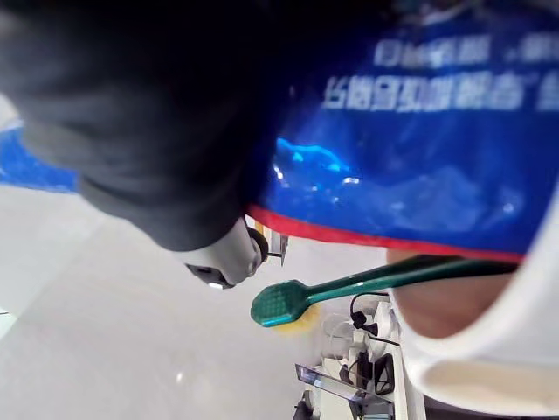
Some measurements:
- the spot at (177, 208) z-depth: 6.5 cm
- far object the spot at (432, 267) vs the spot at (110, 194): The spot at (432, 267)
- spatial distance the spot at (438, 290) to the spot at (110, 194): 9.3 cm
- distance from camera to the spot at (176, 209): 6.5 cm
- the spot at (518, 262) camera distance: 5.9 cm
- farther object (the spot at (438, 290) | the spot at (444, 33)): The spot at (438, 290)
